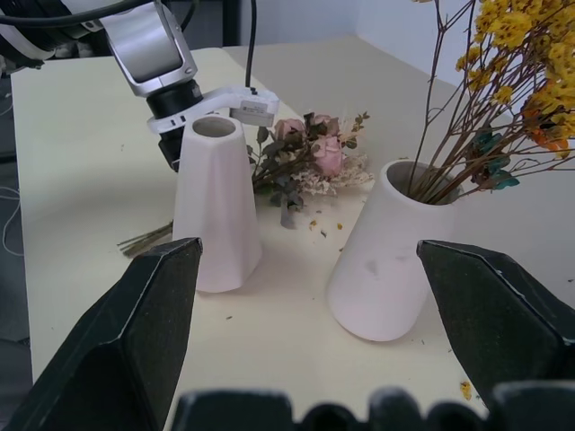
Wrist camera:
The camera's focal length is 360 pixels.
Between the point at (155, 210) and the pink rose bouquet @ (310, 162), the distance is 7.0 inches.
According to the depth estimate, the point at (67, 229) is 13.7 inches from the camera.
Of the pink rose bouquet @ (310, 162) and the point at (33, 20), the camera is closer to the point at (33, 20).
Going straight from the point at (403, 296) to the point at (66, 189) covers 14.3 inches.
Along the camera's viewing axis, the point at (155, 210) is 15.0 inches out.
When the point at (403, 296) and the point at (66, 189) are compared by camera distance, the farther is the point at (66, 189).
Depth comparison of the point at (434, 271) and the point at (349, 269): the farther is the point at (349, 269).
